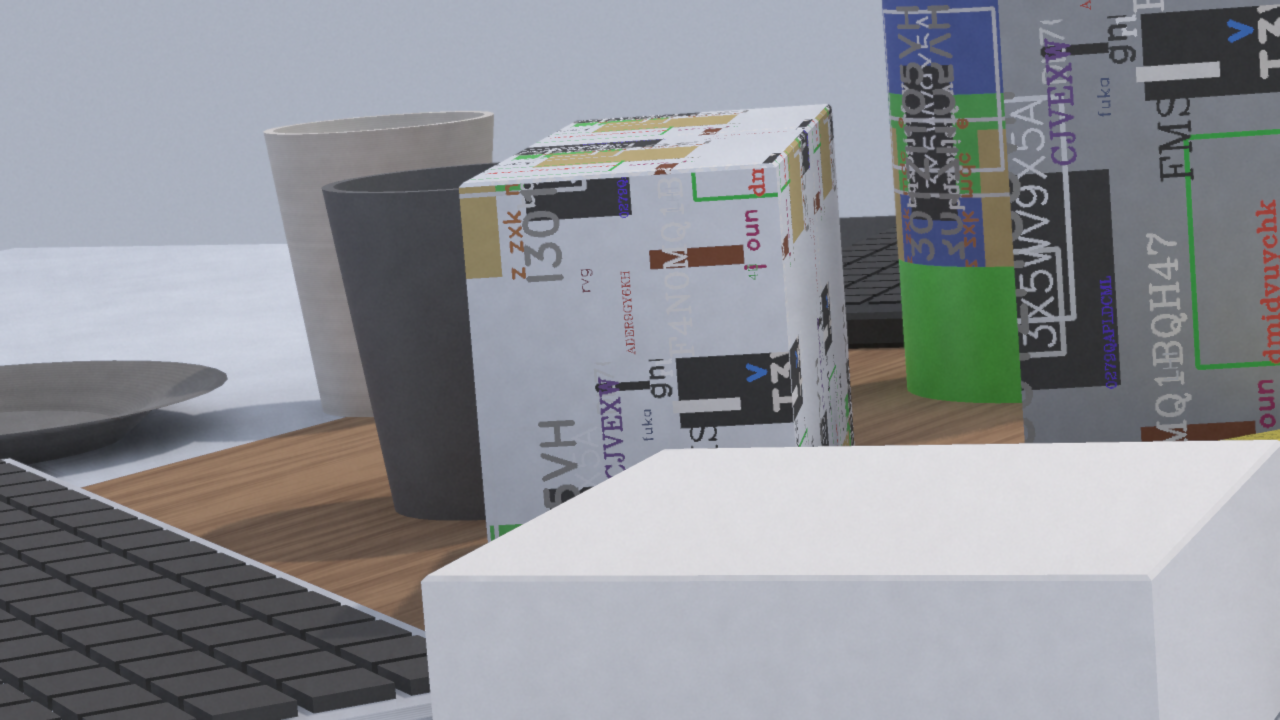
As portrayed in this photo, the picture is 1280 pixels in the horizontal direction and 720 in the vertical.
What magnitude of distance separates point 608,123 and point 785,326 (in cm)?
16.0

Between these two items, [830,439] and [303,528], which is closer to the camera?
[830,439]

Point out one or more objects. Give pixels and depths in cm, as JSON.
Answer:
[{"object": "box", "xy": [653, 298], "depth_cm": 69.5}]

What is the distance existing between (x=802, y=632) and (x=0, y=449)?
51.9cm

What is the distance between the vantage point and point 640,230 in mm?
694

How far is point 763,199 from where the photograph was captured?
0.69 metres

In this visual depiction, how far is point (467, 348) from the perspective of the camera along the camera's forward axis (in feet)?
2.85

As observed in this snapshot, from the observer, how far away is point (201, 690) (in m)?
0.63

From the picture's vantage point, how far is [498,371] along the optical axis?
701 millimetres

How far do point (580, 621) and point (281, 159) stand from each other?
52.8cm

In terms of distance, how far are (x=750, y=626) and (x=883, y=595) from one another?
23mm

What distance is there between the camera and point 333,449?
1.01 metres

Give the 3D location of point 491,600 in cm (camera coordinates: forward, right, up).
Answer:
(56.2, -2.4, -3.9)

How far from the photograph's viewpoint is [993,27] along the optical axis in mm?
988

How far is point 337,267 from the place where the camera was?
3.480ft

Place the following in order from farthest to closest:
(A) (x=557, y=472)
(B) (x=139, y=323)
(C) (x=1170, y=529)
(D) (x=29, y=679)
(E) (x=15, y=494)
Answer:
(B) (x=139, y=323) > (E) (x=15, y=494) > (A) (x=557, y=472) > (D) (x=29, y=679) > (C) (x=1170, y=529)

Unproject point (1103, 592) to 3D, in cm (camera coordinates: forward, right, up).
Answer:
(52.6, 7.1, -3.5)

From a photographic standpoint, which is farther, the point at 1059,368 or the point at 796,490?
the point at 1059,368
